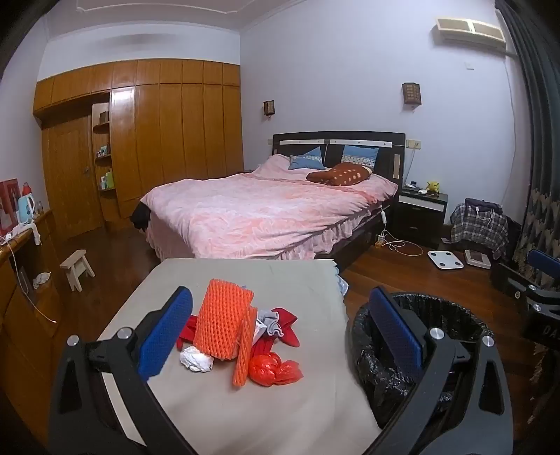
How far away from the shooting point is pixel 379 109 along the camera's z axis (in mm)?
1928

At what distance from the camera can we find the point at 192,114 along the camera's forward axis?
286.8 centimetres

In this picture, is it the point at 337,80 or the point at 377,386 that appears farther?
the point at 337,80

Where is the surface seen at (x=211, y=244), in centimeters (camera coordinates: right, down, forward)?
(-26.8, 5.9, 79.9)

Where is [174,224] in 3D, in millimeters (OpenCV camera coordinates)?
(-533, -24, 984)

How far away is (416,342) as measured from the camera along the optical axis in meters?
0.062

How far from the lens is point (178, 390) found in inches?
10.10

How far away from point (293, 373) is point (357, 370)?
0.109 m

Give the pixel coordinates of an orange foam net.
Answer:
(224,322)

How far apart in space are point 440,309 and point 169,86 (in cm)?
375.9

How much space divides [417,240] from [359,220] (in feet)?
2.546

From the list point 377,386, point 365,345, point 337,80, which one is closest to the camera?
point 377,386

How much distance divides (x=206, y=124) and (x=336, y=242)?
3010mm

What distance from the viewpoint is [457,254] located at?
1469 mm

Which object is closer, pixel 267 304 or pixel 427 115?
pixel 267 304

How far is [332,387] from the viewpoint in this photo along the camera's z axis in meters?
0.273

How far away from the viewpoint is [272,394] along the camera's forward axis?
269 millimetres

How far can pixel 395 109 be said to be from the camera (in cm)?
180.3
